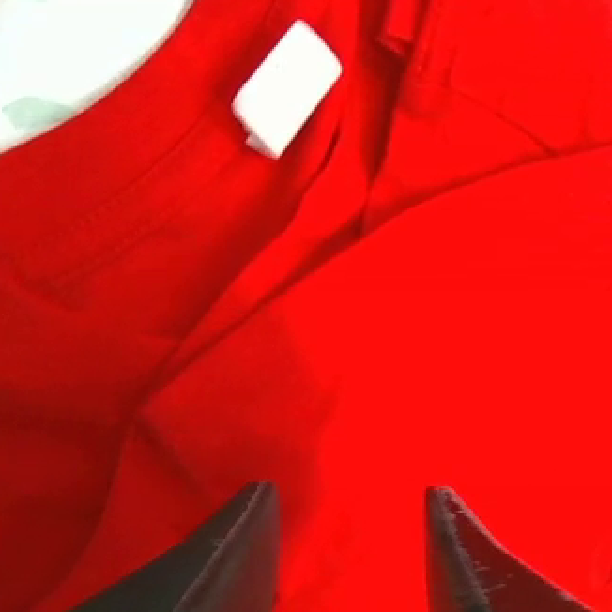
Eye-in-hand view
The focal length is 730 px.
How much does the wrist need to advance for the fingertips to be even with the red cloth seen at (530, 280)?
[1] 0.08 m
[2] 0.14 m
=> 1
Is the closest approach of the TCP's axis to the red cloth seen at (530, 280) within 0.02 m?
[1] No
[2] Yes
=> 1
